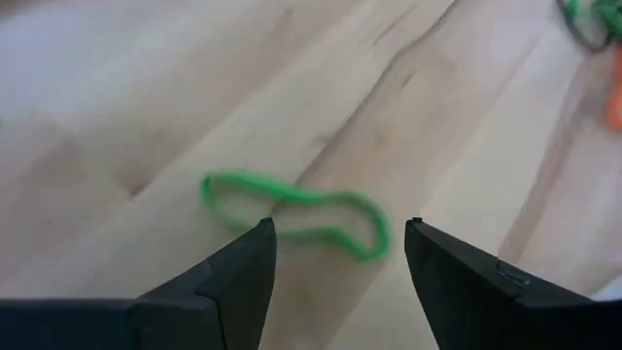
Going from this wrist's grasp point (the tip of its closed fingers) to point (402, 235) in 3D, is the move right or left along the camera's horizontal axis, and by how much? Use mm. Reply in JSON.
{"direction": "right", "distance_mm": 29}

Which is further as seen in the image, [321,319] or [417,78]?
[417,78]

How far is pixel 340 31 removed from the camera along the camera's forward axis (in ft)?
0.500

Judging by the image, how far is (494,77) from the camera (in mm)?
180

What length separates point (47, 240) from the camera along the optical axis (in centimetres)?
9.9

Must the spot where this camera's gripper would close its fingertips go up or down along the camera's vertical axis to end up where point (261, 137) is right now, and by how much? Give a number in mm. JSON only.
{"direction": "up", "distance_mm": 36}

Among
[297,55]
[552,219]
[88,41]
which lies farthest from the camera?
[552,219]

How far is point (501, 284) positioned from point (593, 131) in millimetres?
200

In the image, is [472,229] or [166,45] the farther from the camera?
[472,229]

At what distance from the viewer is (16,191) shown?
0.324ft

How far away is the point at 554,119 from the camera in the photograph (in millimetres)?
188

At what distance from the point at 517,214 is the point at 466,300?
11.6 cm

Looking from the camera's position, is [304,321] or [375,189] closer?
[304,321]

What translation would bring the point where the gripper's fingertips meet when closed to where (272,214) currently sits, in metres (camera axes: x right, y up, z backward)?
(-0.026, 0.005, -0.013)

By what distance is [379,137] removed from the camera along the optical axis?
14.6 centimetres

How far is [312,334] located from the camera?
117 millimetres

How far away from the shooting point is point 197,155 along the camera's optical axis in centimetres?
11.9

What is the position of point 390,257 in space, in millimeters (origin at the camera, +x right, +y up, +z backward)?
(33, -34, -134)

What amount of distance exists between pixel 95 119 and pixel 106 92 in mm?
11

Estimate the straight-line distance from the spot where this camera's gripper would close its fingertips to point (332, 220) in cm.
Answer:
2.0

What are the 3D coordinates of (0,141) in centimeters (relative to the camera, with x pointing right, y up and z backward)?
(-10.1, 1.2, -10.1)

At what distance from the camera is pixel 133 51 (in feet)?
0.393

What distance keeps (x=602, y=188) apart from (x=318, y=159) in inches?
7.12

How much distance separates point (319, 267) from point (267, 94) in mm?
74

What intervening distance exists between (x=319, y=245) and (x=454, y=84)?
4.53 inches

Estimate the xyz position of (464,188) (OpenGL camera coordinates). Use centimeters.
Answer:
(7.4, -0.5, -15.5)

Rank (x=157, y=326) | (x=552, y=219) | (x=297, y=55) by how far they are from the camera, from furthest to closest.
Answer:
1. (x=552, y=219)
2. (x=297, y=55)
3. (x=157, y=326)
